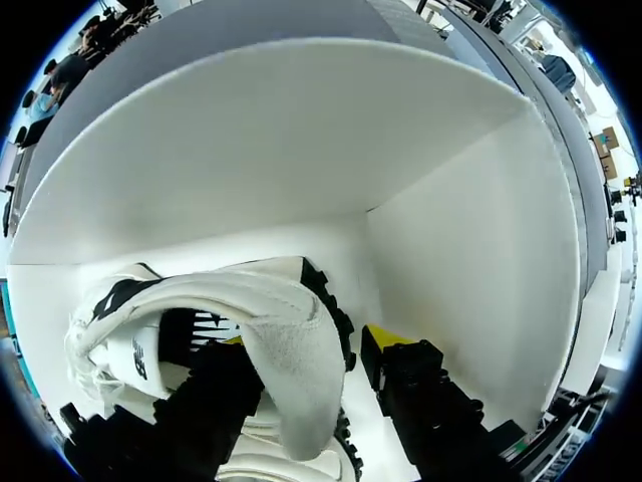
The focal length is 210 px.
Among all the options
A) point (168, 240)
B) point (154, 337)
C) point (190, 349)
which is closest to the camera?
point (154, 337)

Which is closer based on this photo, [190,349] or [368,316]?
[190,349]

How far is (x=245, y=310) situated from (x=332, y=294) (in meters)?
0.092

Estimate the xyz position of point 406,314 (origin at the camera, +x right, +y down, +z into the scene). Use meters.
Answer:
(0.053, 0.041, 0.116)

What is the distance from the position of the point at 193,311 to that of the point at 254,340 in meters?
0.077

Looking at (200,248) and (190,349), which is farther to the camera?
(200,248)

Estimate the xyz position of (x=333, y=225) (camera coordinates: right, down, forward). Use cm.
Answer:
(1.1, -1.5, 15.8)

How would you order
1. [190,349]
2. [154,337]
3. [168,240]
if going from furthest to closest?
1. [168,240]
2. [190,349]
3. [154,337]

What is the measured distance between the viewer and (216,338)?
112 millimetres

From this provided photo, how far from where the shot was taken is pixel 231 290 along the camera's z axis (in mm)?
80

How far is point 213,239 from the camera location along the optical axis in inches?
6.04

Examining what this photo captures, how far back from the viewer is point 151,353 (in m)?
0.074

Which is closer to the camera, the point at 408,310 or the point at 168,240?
the point at 408,310

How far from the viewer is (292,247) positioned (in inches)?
6.16

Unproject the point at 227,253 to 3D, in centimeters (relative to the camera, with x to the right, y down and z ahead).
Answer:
(-7.1, 0.6, 15.4)

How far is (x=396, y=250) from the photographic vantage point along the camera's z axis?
0.404 feet

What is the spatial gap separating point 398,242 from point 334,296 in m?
0.063

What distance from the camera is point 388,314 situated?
0.144m

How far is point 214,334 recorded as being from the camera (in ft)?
0.367

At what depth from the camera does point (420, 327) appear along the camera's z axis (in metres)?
0.099

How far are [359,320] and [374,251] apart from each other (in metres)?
0.055

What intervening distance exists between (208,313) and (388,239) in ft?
0.404

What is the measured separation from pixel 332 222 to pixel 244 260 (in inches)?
2.87
